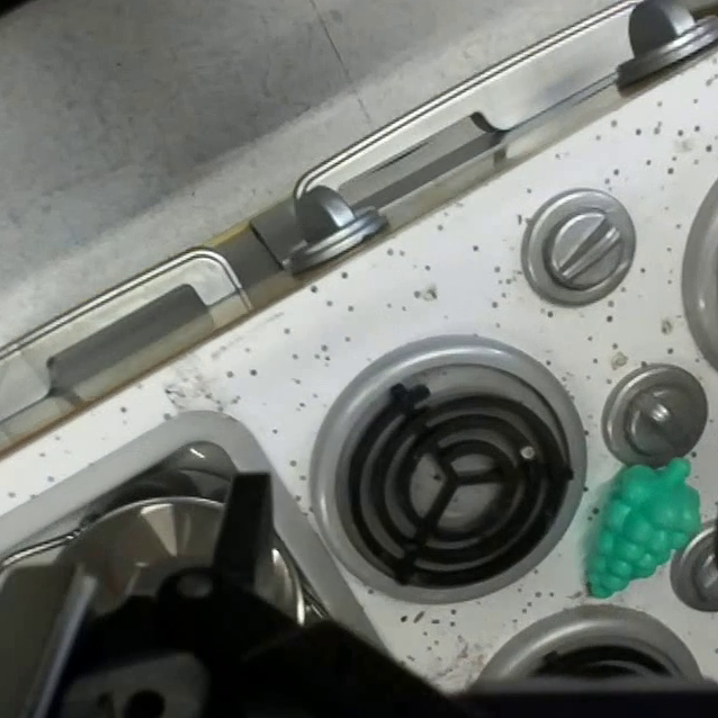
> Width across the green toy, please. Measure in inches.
2.0
